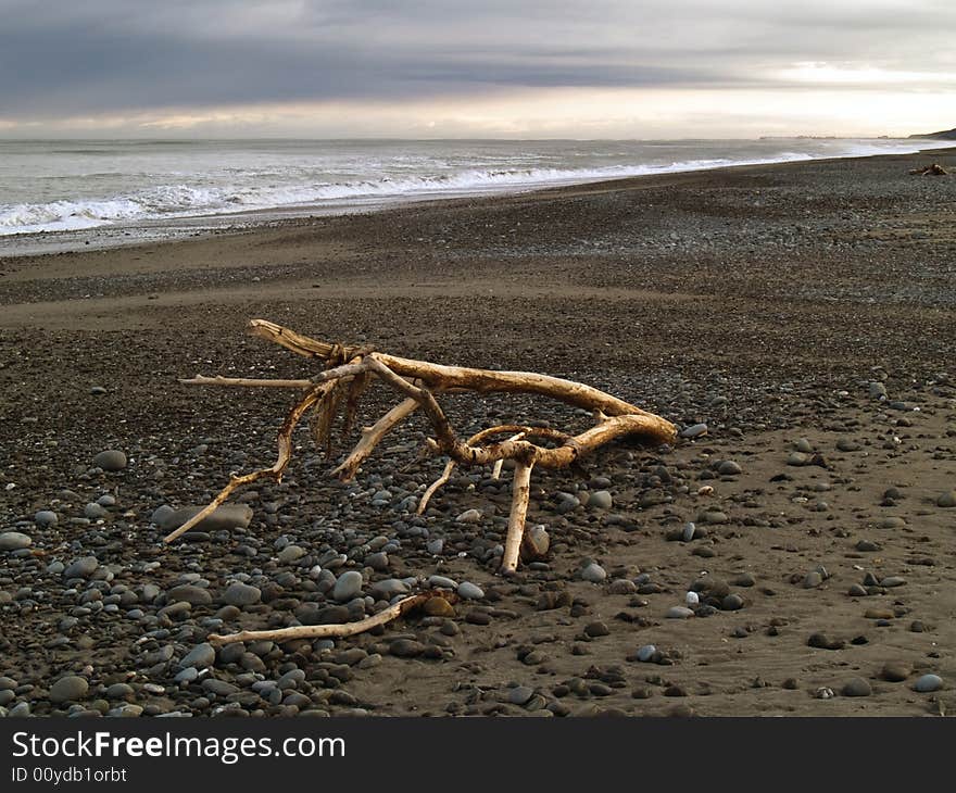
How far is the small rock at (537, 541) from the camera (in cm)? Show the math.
Edges: (536, 524), (536, 557)
Real span: about 18.3 cm
Span in pixels = 557 - 524 = 33 px
Focal length: about 970 px
Distance from the camera = focal length * real span / span in pixels = 970 * 18.3 / 33 = 537.9 cm
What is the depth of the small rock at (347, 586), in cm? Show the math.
Edges: (347, 571), (347, 602)
Real span: about 15.4 cm
Span in pixels = 602 - 571 = 31 px
Distance from the camera = focal length * real span / span in pixels = 970 * 15.4 / 31 = 481.9 cm
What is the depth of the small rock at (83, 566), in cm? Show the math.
Edges: (64, 570), (99, 566)
Real span: about 18.7 cm
Span in pixels = sqrt((99 - 64)^2 + (570 - 566)^2) = 35 px
Distance from the camera = focal length * real span / span in pixels = 970 * 18.7 / 35 = 518.3 cm
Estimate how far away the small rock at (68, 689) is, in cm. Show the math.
Edges: (48, 694), (89, 686)
Real span: about 16.9 cm
Span in pixels = sqrt((89 - 48)^2 + (694 - 686)^2) = 42 px
Distance from the camera = focal length * real span / span in pixels = 970 * 16.9 / 42 = 390.3 cm
